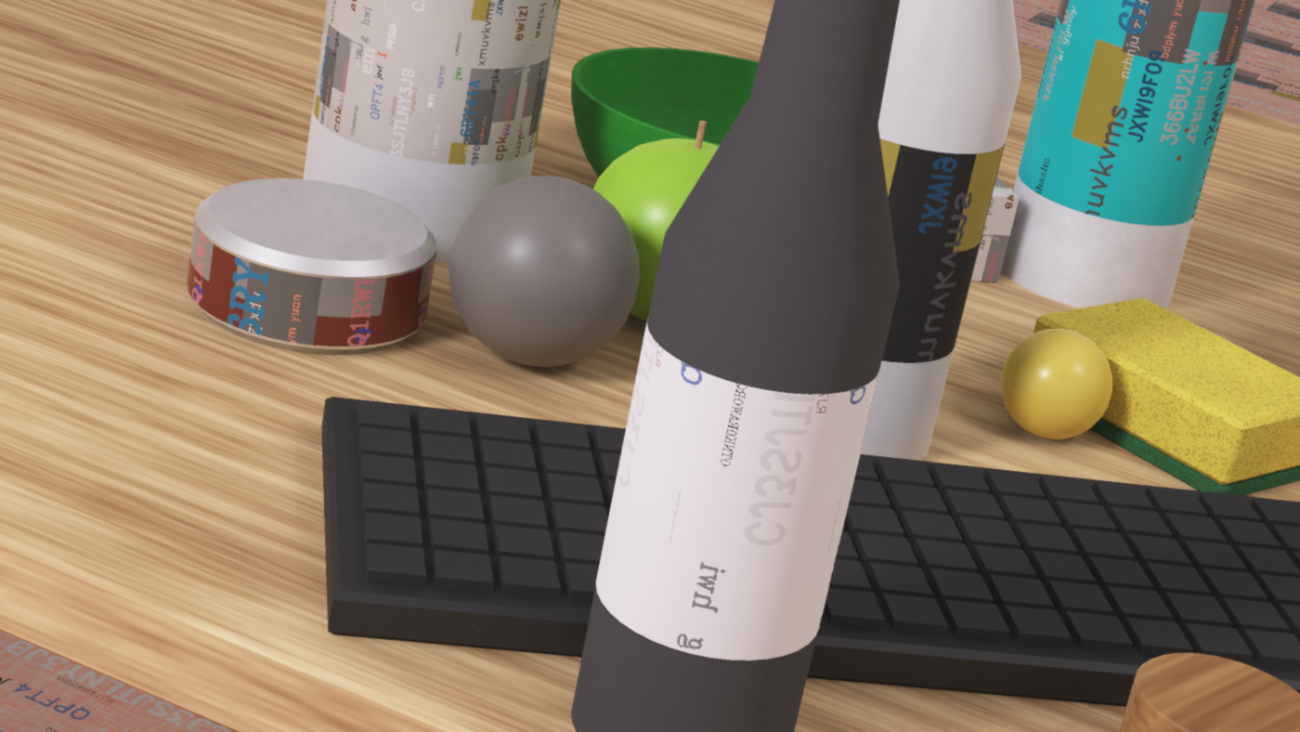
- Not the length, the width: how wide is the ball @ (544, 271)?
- Something like 65 millimeters.
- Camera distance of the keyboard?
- 756 millimeters from the camera.
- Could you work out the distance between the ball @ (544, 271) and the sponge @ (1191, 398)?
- Looks like 235 millimeters.
